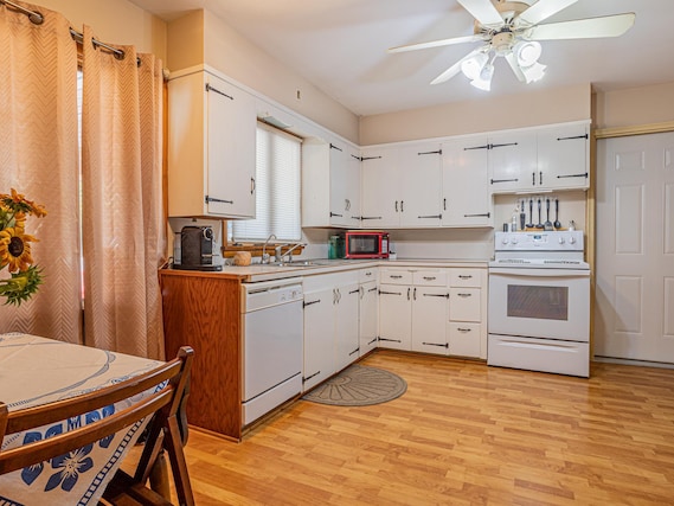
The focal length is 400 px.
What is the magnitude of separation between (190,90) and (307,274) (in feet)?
4.50

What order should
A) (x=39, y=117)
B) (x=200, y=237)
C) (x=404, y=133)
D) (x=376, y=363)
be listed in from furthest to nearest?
(x=404, y=133)
(x=376, y=363)
(x=200, y=237)
(x=39, y=117)

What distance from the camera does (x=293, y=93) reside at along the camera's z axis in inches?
135

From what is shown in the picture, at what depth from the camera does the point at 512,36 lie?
233 cm

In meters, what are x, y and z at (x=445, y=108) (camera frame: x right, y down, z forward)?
(1.14, -1.51, 4.23)

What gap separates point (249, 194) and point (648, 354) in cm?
385

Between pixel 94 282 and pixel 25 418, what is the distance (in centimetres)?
162

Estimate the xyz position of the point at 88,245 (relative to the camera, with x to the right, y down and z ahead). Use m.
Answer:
(-1.26, -0.04, 2.03)

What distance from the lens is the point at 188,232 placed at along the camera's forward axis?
7.94 feet

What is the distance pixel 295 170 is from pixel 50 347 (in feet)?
9.42

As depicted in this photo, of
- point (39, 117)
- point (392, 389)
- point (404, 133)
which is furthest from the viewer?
point (404, 133)

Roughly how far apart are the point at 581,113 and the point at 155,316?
153 inches

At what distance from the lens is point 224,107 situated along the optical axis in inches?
101

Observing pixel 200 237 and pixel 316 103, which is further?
pixel 316 103

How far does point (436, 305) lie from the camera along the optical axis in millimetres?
3810

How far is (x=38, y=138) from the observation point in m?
1.84

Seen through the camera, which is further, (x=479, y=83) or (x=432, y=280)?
(x=432, y=280)

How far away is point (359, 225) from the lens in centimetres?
447

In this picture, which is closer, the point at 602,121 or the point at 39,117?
the point at 39,117

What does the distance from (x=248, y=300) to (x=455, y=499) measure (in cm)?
136

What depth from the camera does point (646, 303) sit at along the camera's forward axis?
12.3 ft

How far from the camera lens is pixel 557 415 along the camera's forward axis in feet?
8.52

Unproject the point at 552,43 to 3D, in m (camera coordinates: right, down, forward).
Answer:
(1.57, -1.52, 2.96)
